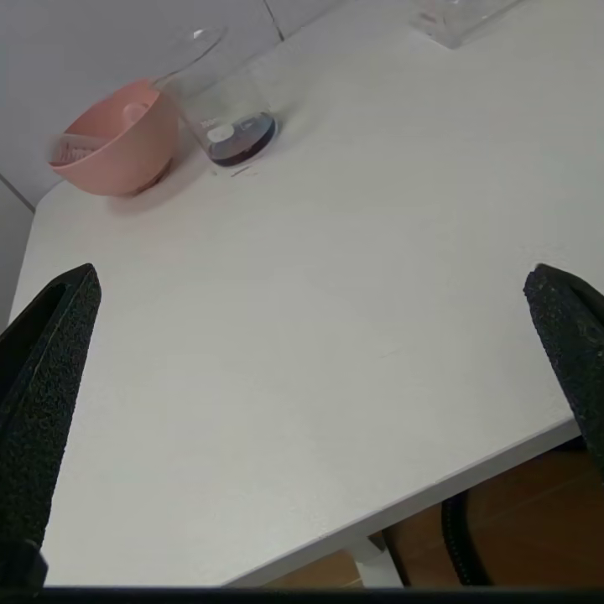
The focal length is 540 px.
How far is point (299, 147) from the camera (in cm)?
47.9
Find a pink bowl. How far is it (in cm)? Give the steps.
Position in the image: (127, 164)
Opposite edges: (79, 187), (169, 98)
Apparent size = sqrt((169 - 79)**2 + (187 - 98)**2) = 127 px
Physical size ~ 12.7 cm
Distance = focal length * physical size / apparent size = 540 * 12.7 / 127 = 54.0 cm
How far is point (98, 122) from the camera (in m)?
0.614
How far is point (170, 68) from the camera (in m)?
0.671
